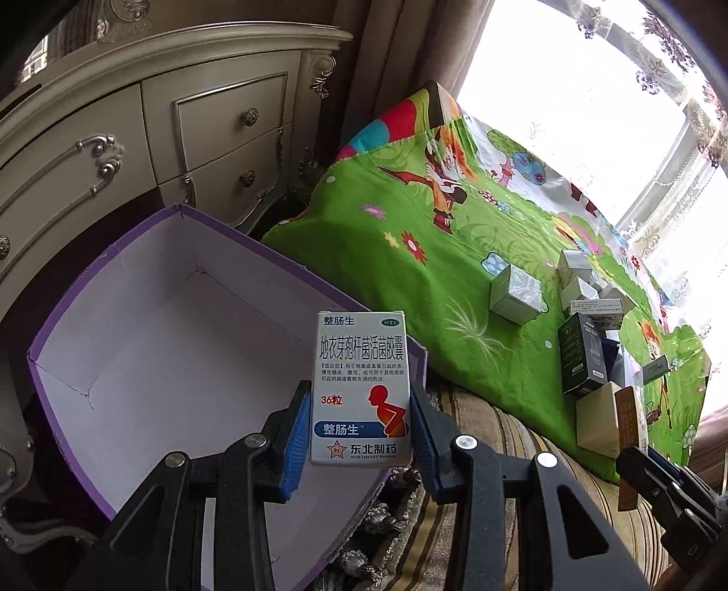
### the medicine box near x=359, y=387 how wide
I need it in centimeters.
approx. 4 centimeters

### What is the true 3D distance from the medicine box near x=359, y=387 to the purple bin near x=136, y=336 in centimeters?
approx. 31 centimeters

### In this image, which is closer: the medicine box near x=359, y=387 or the purple bin near x=136, y=336?
the medicine box

